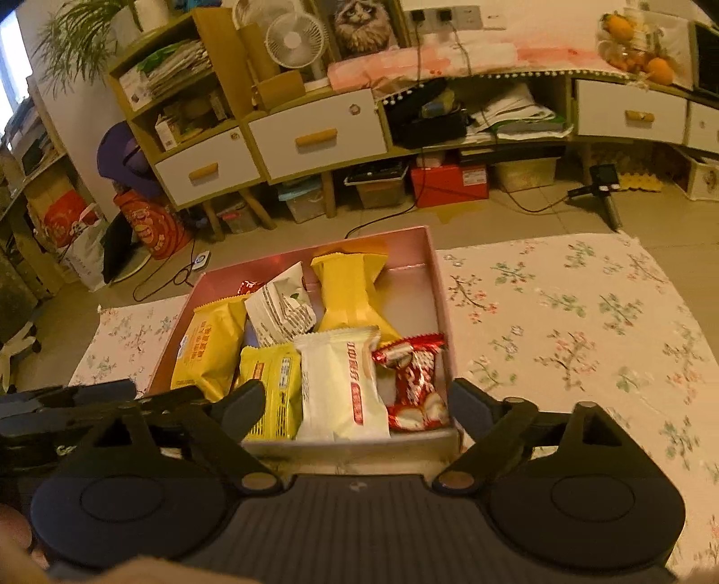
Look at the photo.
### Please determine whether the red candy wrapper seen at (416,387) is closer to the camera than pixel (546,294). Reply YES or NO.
YES

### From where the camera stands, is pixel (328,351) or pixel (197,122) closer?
pixel (328,351)

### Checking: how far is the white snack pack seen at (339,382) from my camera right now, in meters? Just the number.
0.221

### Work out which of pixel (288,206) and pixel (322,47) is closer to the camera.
pixel (322,47)

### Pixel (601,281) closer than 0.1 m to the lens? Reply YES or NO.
NO

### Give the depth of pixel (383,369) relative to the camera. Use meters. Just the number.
0.239

